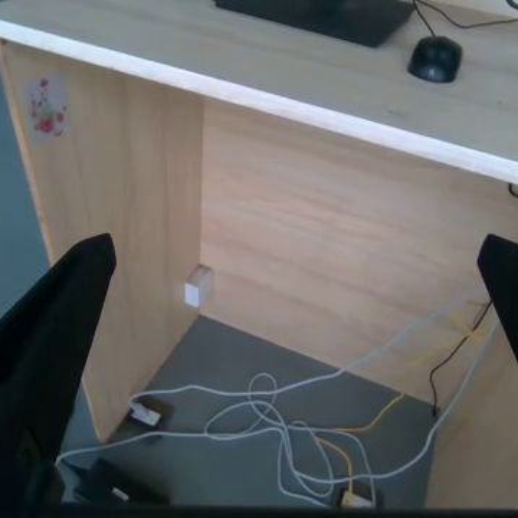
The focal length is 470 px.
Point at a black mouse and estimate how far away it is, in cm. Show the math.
Pixel: (436, 52)
Edges: (414, 51), (458, 66)
Size in the image = √((458 - 414)² + (66 - 51)²) = 46 px
Real size ≈ 4.8 cm
Depth = focal length × real size / size in the image = 470 × 4.8 / 46 = 49.0 cm
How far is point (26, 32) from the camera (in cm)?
37.4
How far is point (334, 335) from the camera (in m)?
1.306
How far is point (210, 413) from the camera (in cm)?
125.1
